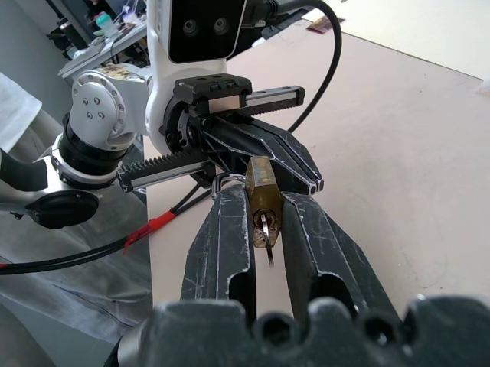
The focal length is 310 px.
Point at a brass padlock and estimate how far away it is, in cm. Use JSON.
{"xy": [263, 201], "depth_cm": 9.3}
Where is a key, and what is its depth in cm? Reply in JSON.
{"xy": [266, 228], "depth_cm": 9.7}
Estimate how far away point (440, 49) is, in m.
0.362
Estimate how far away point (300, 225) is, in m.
0.072
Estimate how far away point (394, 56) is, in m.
0.392
